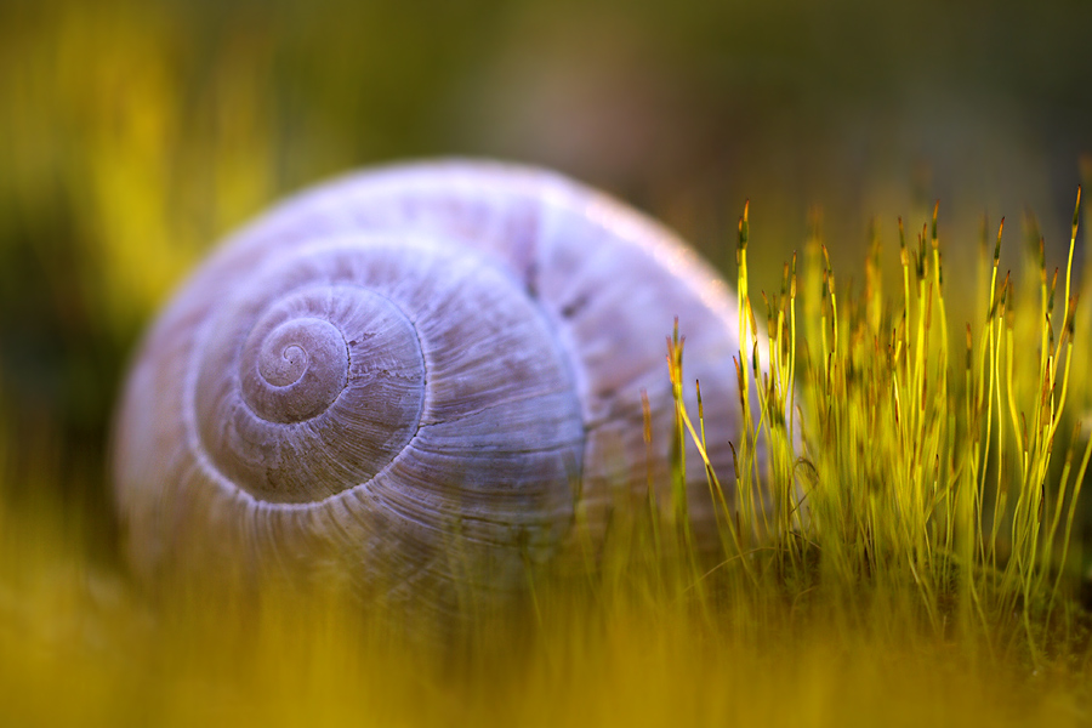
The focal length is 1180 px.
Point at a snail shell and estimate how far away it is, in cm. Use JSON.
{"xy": [419, 380], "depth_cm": 6.3}
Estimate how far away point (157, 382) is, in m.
0.069
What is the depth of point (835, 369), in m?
0.060
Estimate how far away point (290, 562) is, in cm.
6.2
